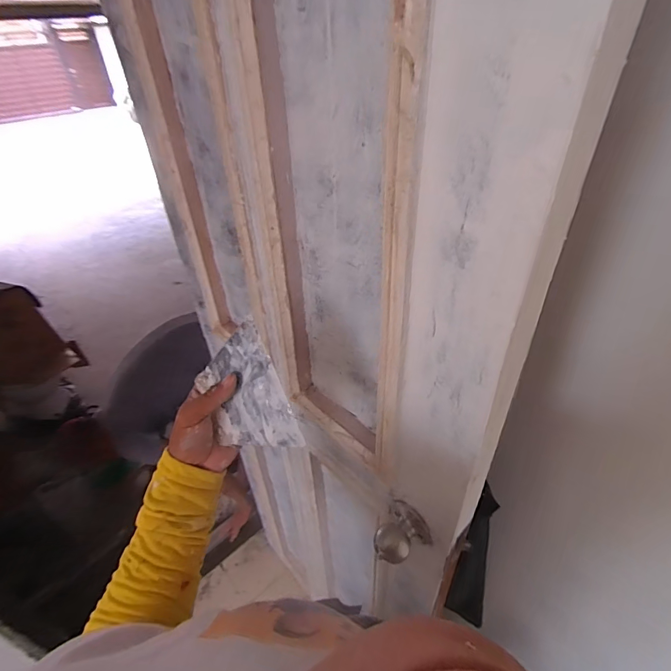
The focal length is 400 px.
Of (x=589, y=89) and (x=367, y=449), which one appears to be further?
(x=367, y=449)

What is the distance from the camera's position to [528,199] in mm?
247

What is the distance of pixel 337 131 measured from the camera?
0.377 metres

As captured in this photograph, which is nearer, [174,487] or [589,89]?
[589,89]

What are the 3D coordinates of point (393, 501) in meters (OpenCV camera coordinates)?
(0.085, 0.241, 0.578)

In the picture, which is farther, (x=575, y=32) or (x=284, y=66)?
(x=284, y=66)

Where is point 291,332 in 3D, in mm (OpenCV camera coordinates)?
(-63, -4, 573)

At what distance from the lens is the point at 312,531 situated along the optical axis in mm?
1015

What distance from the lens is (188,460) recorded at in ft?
1.383

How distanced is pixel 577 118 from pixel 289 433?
341 millimetres

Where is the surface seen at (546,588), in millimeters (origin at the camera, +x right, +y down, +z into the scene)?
(407, 489, 771)

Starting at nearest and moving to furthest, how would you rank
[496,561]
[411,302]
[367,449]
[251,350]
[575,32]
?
1. [575,32]
2. [411,302]
3. [251,350]
4. [367,449]
5. [496,561]

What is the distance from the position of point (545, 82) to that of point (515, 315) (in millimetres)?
144

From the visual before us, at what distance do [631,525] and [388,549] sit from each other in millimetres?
444

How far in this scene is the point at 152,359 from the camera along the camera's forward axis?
1.499 m

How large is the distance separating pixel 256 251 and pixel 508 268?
0.362m

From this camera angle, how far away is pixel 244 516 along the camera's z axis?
5.700ft

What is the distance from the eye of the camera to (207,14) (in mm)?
395

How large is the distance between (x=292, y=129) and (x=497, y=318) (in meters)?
0.288

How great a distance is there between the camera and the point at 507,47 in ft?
0.726

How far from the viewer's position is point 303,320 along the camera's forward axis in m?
0.582

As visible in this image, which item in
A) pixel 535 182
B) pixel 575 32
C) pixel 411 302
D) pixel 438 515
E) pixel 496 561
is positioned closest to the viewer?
pixel 575 32

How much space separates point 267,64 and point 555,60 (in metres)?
0.275
